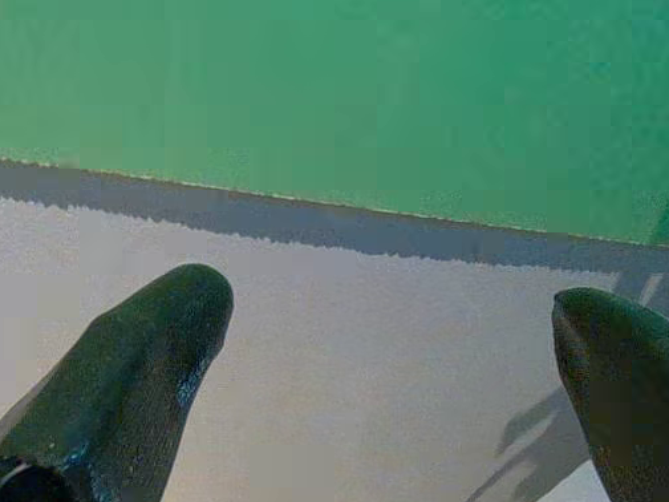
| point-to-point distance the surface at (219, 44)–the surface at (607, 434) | 6 inches |
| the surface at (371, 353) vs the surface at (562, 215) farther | the surface at (371, 353) |
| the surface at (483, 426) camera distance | 16 inches |
